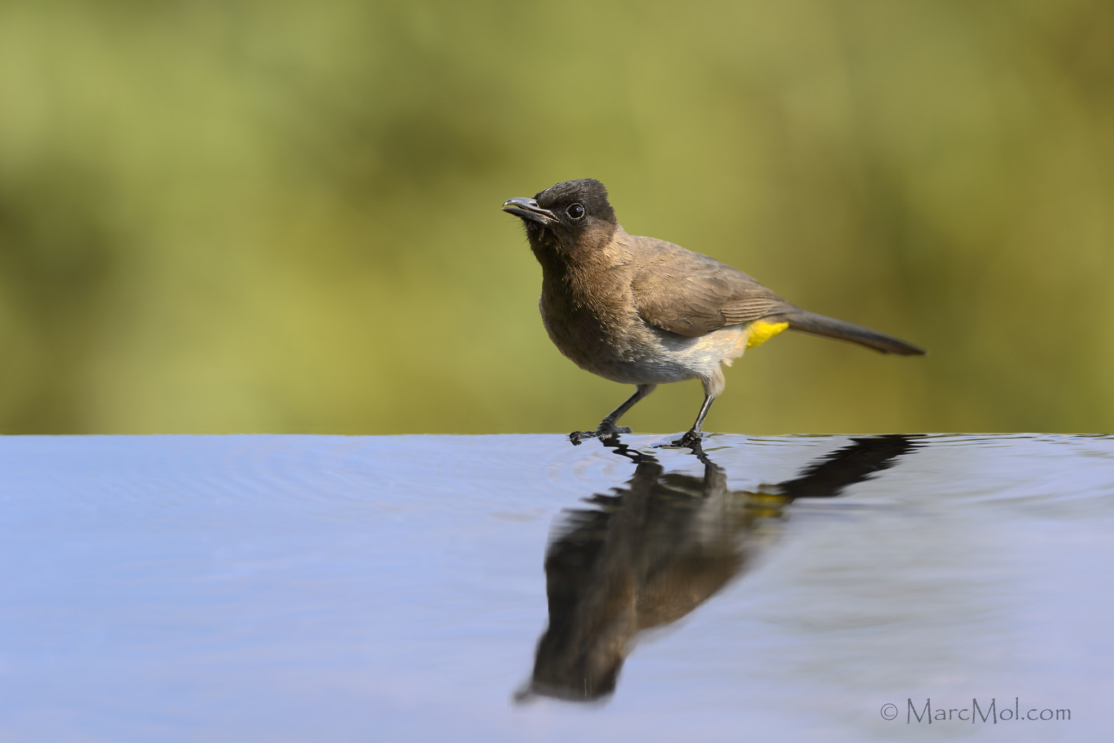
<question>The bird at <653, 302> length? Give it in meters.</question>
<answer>0.185</answer>
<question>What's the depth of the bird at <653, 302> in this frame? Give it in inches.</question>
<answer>24.2</answer>
